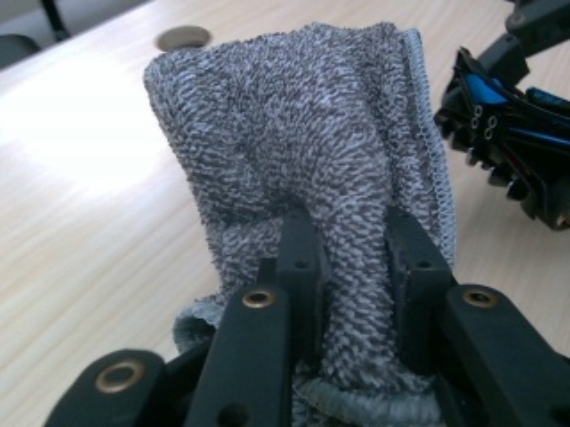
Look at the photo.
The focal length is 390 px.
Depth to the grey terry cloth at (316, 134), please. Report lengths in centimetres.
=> about 10.6 cm
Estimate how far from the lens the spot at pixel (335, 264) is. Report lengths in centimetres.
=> about 9.1 cm
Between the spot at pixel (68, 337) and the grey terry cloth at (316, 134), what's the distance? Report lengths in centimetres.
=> about 16.3 cm
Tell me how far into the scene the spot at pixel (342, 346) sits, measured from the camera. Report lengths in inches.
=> about 3.3 in
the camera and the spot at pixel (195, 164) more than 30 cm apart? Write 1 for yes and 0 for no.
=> 0
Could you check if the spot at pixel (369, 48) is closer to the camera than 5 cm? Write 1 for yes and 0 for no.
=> 0
